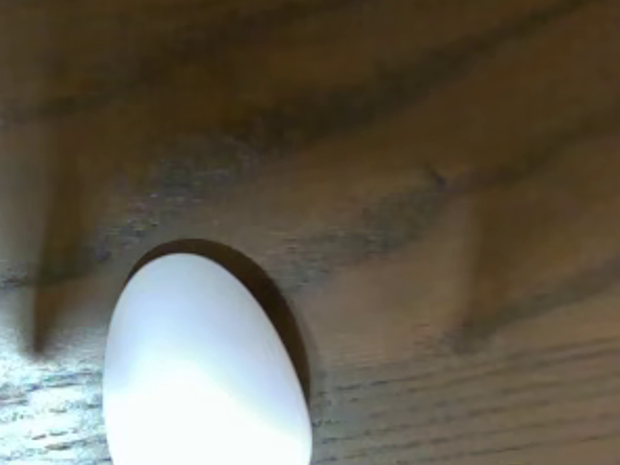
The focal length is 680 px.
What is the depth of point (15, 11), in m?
0.097
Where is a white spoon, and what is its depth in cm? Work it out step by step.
Pixel: (202, 392)
Edge pixels: (109, 450), (311, 450)
Span in pixels = 311 - 109 = 202 px
Physical span ≈ 3.4 cm
Depth = focal length × physical span / span in pixels = 680 × 3.4 / 202 = 11.4 cm
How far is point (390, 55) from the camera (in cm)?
9.9
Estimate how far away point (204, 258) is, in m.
0.108
